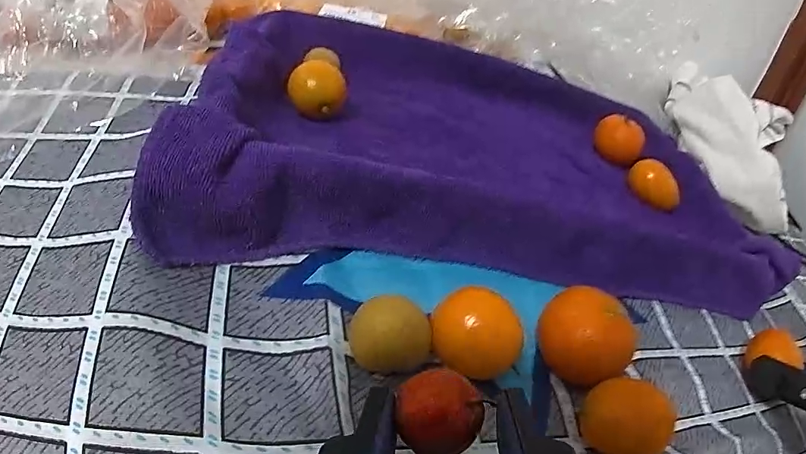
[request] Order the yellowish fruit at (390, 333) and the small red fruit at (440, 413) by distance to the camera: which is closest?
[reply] the small red fruit
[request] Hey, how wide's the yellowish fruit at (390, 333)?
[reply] 2.6 centimeters
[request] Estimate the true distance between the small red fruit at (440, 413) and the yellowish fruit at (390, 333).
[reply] 4.1 centimeters
